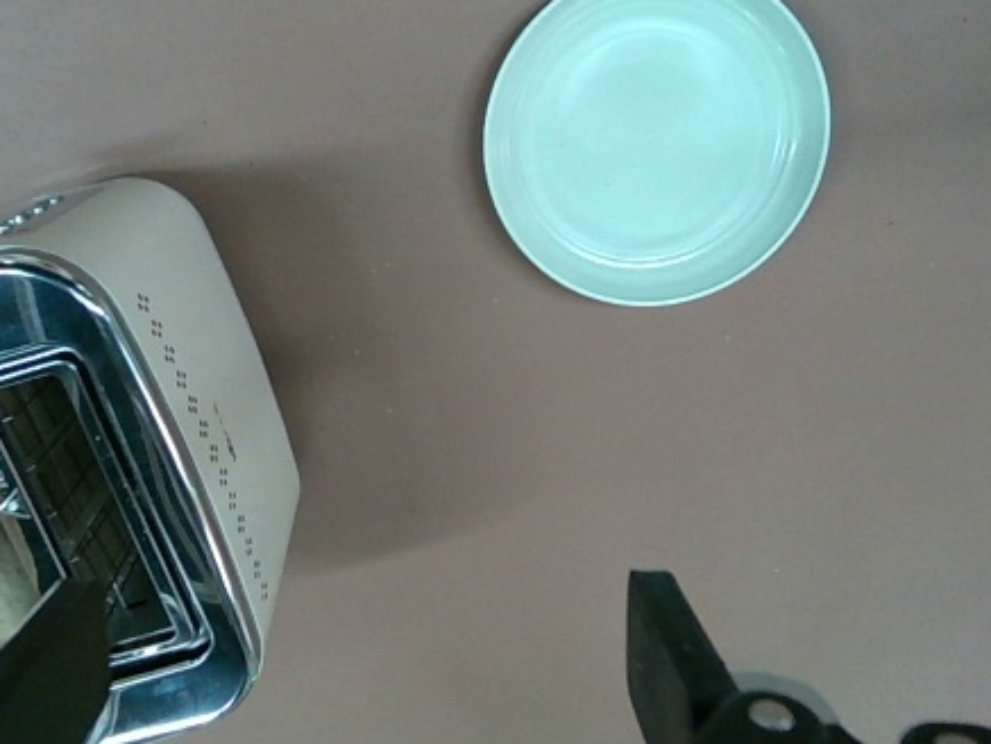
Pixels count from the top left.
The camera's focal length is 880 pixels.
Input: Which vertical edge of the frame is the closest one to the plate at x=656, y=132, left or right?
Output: right
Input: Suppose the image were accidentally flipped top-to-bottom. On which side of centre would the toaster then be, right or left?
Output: left
